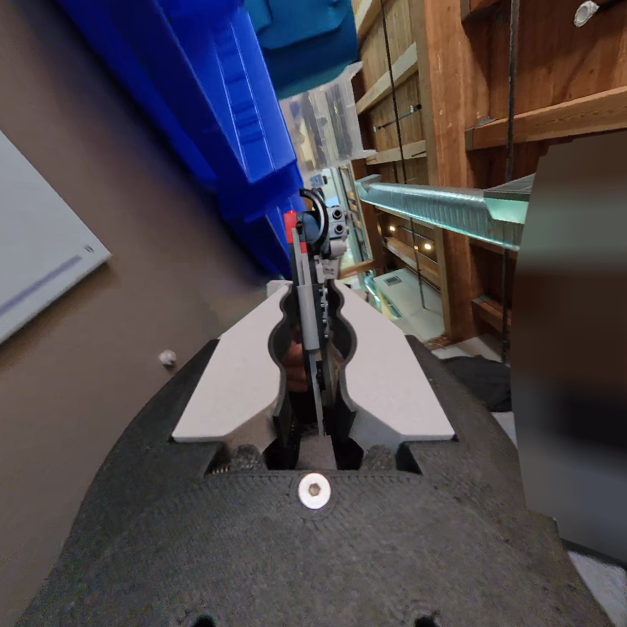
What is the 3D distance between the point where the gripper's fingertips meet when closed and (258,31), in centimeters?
47.4

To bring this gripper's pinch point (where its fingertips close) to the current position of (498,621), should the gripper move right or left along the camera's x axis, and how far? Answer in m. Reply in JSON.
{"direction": "right", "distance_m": 0.026}

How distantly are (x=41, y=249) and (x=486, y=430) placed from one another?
14.7 centimetres

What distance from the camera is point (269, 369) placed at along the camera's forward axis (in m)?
0.082

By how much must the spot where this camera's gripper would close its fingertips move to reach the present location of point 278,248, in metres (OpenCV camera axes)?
(-0.050, -0.075, 0.215)

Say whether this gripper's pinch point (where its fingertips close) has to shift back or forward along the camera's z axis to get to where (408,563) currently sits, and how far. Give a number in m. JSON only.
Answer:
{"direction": "back", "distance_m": 0.111}

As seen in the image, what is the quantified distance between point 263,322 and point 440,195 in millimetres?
3590

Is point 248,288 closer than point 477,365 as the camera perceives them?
Yes

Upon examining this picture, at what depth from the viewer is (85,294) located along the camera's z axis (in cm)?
10.5

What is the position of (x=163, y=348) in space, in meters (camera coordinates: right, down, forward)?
(-0.080, 0.019, 0.139)

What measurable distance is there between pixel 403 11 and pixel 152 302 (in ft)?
20.983

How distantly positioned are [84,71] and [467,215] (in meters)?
3.131

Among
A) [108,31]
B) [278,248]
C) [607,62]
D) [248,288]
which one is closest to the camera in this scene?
[108,31]

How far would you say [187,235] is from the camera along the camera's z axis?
0.691ft

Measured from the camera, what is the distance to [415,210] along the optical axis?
3.761 metres

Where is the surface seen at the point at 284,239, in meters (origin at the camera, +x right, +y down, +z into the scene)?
(-0.055, -0.139, 0.495)

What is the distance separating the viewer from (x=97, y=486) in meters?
0.055

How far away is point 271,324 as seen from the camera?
0.331 ft

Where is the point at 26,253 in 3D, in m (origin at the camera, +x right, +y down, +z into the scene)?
(-0.093, -0.020, 0.085)

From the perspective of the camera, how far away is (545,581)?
0.042 metres

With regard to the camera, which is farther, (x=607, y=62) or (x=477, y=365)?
(x=607, y=62)

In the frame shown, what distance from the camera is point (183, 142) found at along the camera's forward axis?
0.706 feet

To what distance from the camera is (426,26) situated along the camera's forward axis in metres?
2.803

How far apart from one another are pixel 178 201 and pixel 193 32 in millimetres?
281

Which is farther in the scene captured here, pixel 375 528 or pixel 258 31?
pixel 258 31

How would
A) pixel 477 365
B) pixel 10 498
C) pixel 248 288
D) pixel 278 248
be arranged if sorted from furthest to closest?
pixel 477 365, pixel 278 248, pixel 248 288, pixel 10 498

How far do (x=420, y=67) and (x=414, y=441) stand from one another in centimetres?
440.6
